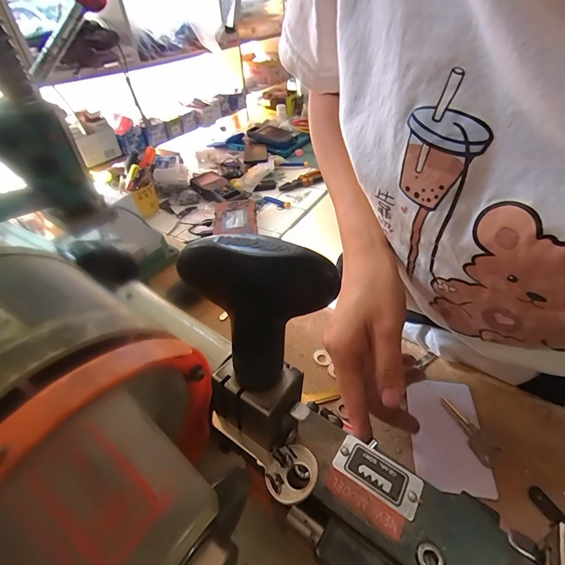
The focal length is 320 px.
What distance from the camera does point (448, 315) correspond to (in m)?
0.245

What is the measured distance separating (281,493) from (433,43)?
0.683 feet

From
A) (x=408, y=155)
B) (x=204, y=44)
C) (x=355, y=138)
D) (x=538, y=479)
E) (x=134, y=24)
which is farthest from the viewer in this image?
(x=204, y=44)

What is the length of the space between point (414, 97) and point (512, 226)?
8.2cm

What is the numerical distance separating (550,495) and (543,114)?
251mm

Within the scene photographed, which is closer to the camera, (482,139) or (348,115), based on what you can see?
(482,139)

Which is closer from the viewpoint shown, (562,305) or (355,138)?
(562,305)

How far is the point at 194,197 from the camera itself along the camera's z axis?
0.885m

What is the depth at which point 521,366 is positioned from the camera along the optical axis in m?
0.256

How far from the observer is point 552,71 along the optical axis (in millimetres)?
113

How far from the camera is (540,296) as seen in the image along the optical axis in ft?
0.540

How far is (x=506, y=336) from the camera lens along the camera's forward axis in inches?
8.43

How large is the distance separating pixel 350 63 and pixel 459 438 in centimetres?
28.1

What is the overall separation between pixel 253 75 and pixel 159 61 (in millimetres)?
453

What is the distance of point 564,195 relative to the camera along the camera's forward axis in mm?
136

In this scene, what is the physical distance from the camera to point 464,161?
15.7cm

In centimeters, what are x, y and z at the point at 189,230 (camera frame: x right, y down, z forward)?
(-22.0, -12.6, 77.8)

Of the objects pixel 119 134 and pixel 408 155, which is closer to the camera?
pixel 408 155

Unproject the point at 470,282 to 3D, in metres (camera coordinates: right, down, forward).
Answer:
(0.115, -0.001, 0.194)

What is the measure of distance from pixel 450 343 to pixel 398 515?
18.9 cm

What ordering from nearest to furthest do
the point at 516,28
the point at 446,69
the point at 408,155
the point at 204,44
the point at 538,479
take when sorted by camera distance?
1. the point at 516,28
2. the point at 446,69
3. the point at 408,155
4. the point at 538,479
5. the point at 204,44

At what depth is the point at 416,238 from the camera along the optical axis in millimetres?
202

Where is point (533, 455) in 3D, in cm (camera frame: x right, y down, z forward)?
(18.9, 13.0, 24.5)
